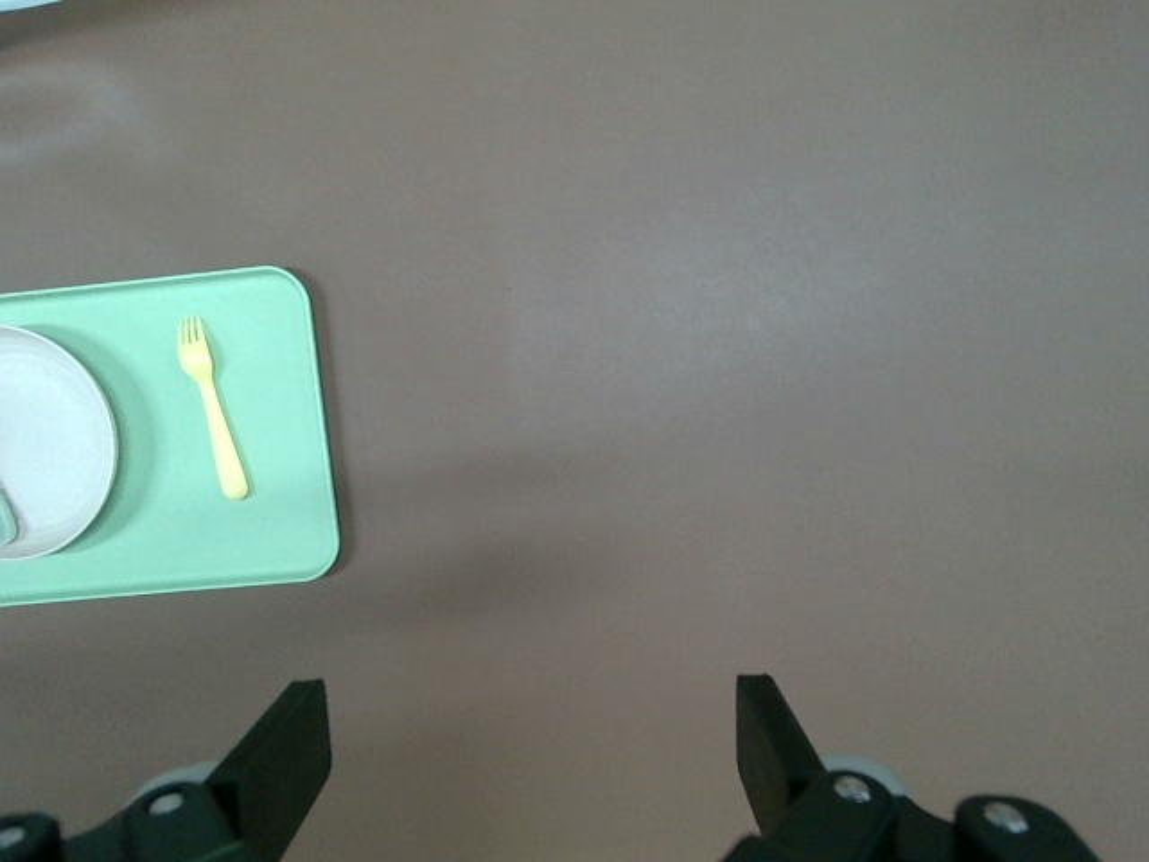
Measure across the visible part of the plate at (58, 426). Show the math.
Physical size ≈ 17.3 cm
Opposite edges: (58, 345), (58, 548)
Size in pixels = 548 − 345 = 203 px
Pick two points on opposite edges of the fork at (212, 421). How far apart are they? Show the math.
Physical size ≈ 15.6 cm
Opposite edges: (184, 318), (234, 498)
Size in pixels = √((234 − 184)² + (498 − 318)²) = 187 px
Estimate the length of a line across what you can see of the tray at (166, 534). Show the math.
Physical size ≈ 26.7 cm
Opposite edges: (146, 280), (171, 591)
Size in pixels = √((171 − 146)² + (591 − 280)²) = 312 px
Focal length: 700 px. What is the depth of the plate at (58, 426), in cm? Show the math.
Depth = focal length × physical size ÷ size in pixels = 700 × 17.3 ÷ 203 = 59.7 cm
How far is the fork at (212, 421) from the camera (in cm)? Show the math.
Depth = focal length × physical size ÷ size in pixels = 700 × 15.6 ÷ 187 = 58.4 cm
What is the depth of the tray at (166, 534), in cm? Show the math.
Depth = focal length × physical size ÷ size in pixels = 700 × 26.7 ÷ 312 = 59.9 cm
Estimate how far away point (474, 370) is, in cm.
57.2
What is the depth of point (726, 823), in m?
0.599
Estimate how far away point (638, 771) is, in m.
0.598
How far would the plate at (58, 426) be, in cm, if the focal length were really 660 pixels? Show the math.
Depth = focal length × physical size ÷ size in pixels = 660 × 17.3 ÷ 203 = 56.2 cm
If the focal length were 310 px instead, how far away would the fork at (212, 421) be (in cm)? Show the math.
Depth = focal length × physical size ÷ size in pixels = 310 × 15.6 ÷ 187 = 25.9 cm
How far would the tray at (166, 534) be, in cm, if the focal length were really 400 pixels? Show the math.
Depth = focal length × physical size ÷ size in pixels = 400 × 26.7 ÷ 312 = 34.2 cm
